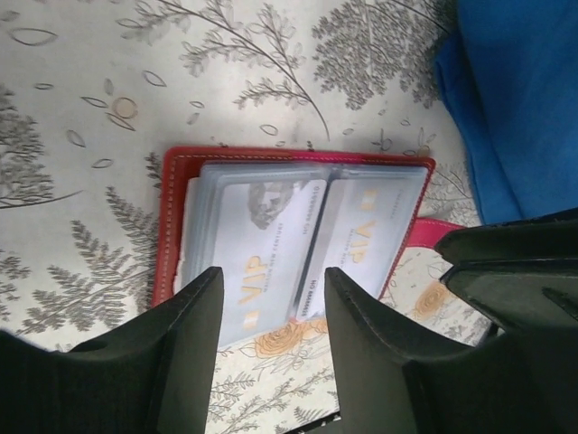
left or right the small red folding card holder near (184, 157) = left
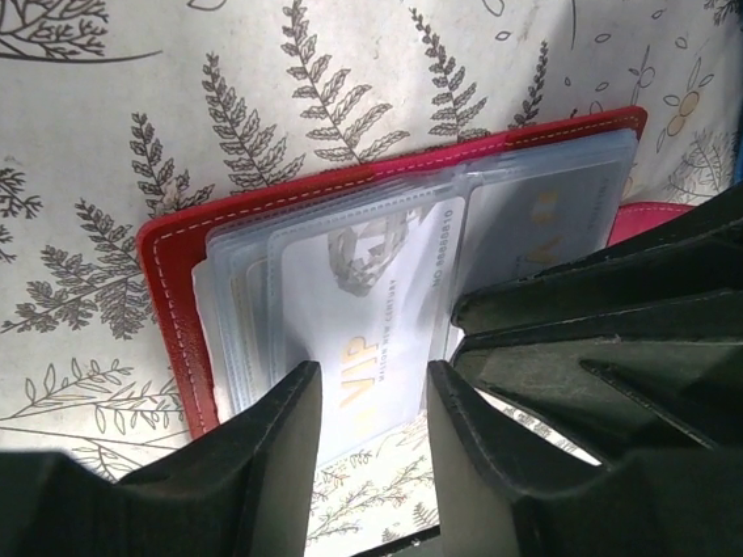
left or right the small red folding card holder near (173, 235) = left
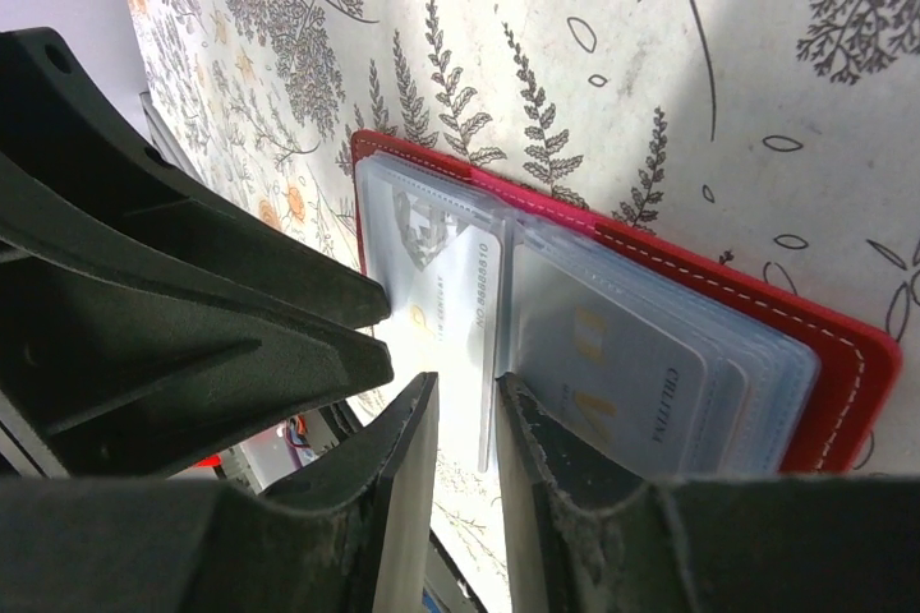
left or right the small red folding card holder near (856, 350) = right
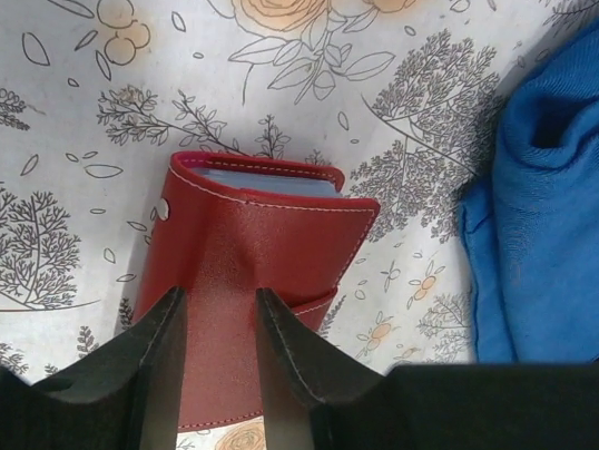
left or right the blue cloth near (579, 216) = right
